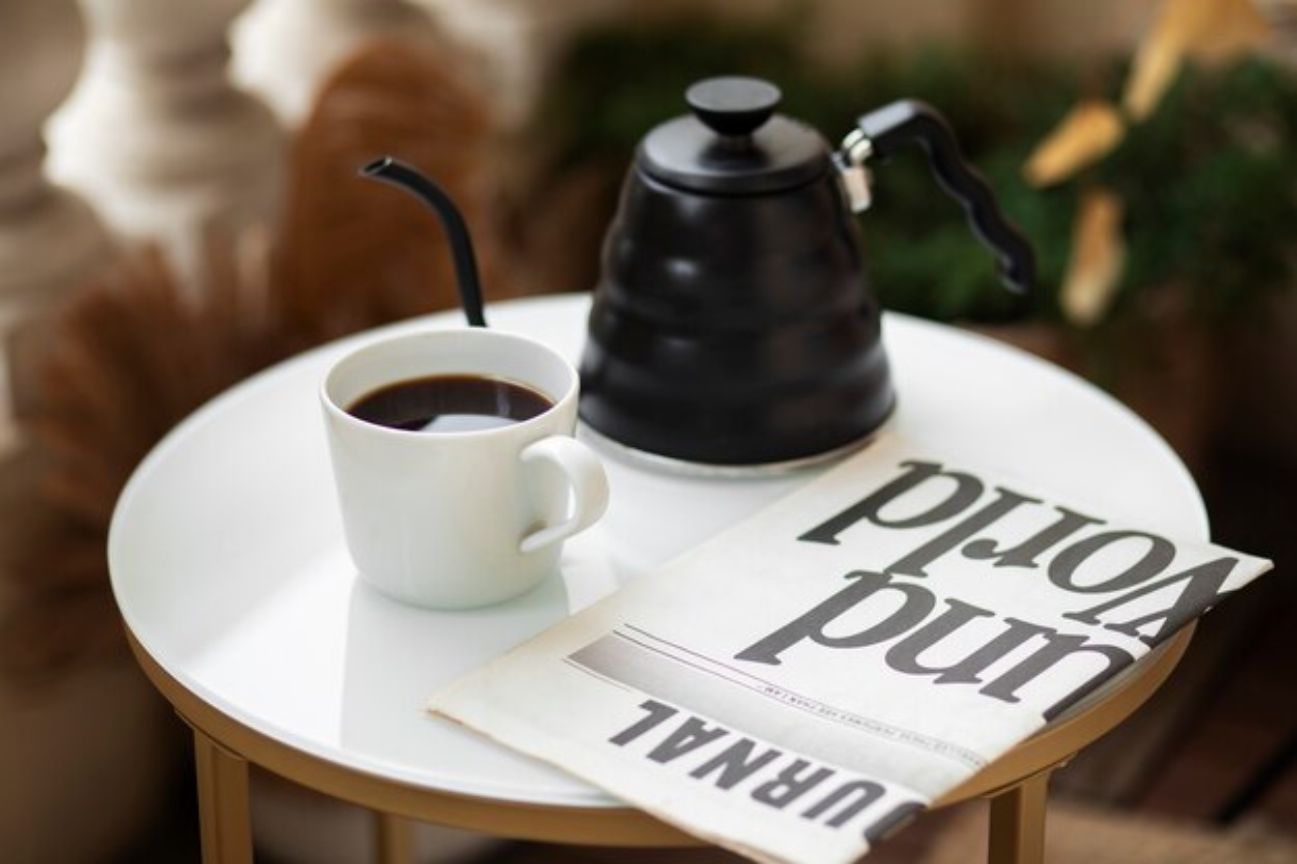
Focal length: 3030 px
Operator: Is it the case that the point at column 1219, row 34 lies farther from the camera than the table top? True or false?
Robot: true
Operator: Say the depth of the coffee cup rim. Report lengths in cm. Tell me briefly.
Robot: 114.9 cm, roughly.
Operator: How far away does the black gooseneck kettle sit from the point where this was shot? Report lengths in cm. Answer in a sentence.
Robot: The depth is 116.7 cm.
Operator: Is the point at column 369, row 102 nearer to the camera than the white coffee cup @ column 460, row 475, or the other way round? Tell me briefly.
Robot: Looks like the white coffee cup @ column 460, row 475.
